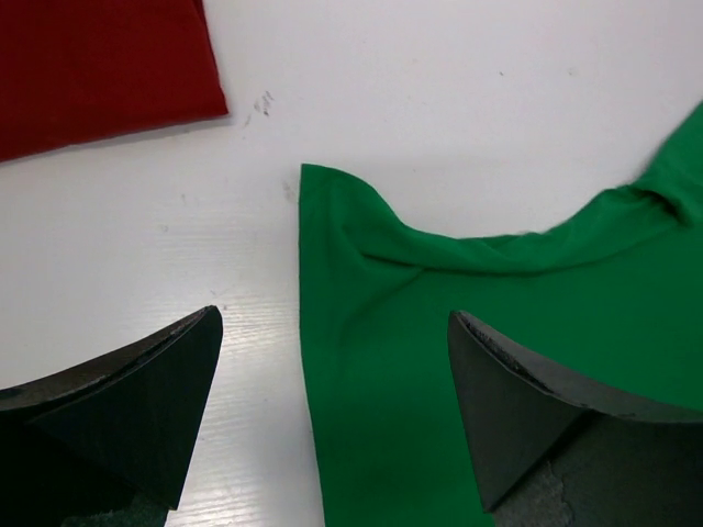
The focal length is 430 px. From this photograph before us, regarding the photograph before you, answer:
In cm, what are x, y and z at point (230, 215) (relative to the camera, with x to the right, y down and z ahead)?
(-10.0, -4.2, 35.9)

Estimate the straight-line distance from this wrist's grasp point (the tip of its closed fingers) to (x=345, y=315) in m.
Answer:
0.202

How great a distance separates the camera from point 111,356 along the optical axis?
98 mm

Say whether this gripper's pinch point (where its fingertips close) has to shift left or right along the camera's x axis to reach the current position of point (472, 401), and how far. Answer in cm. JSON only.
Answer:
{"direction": "right", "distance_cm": 4.1}

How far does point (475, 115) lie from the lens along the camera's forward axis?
0.420 m

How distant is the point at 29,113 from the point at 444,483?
427 millimetres

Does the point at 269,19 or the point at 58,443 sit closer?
the point at 58,443

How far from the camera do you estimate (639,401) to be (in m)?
0.073

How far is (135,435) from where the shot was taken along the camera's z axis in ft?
0.300

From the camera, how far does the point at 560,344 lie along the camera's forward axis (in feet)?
1.235

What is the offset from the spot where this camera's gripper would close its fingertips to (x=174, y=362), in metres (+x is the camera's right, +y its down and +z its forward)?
(-0.039, 0.007, -0.039)

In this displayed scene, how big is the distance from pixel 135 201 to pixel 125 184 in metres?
0.017

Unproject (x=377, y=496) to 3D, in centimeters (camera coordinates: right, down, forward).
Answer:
(2.1, 17.6, 32.6)

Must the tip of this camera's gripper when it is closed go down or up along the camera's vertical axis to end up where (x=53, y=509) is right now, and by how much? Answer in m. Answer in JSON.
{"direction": "down", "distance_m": 0.022}

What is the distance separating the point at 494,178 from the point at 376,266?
5.88 inches

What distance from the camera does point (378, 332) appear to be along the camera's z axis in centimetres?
35.3

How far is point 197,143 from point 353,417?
264 millimetres

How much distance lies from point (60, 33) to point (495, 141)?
38.5cm

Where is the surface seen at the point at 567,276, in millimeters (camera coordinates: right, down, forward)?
(199, 9, 391)

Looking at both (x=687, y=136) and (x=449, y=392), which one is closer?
(x=449, y=392)

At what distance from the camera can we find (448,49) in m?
0.434

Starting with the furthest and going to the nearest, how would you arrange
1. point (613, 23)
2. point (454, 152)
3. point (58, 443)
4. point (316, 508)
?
1. point (613, 23)
2. point (454, 152)
3. point (316, 508)
4. point (58, 443)

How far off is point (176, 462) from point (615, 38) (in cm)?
58.2

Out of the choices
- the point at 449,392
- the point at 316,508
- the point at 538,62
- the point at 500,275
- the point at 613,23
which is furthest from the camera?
the point at 613,23

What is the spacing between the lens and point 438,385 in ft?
1.157

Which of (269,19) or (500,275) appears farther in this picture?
(269,19)

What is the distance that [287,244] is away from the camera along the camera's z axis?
36.1 cm
